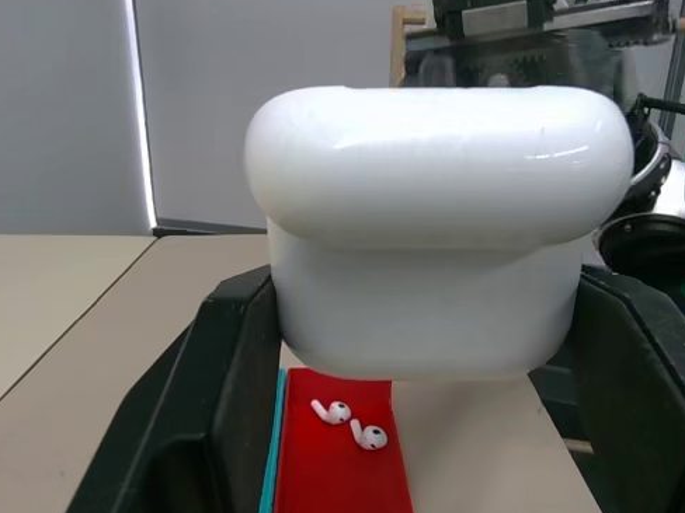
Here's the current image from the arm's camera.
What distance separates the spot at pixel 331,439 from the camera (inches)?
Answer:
13.4 inches
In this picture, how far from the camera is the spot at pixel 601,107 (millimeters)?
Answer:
73 millimeters
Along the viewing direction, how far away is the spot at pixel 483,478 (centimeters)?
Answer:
30.8 centimeters
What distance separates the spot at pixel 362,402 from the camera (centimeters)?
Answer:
36.5 centimeters
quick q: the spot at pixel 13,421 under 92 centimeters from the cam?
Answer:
Yes
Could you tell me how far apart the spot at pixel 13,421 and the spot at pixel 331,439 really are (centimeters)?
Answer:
22.6 centimeters
